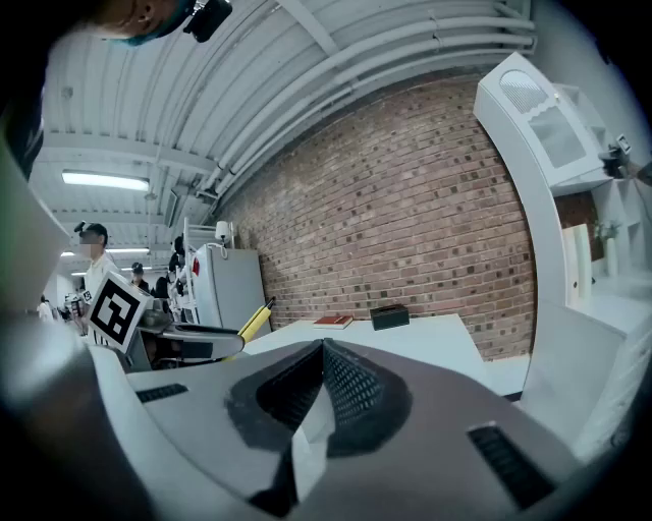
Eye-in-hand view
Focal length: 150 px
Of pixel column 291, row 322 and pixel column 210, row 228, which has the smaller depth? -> pixel column 291, row 322
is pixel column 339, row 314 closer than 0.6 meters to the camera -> no
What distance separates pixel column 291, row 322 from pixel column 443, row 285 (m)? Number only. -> 1.242
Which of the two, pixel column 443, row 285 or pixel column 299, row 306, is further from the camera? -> pixel column 299, row 306
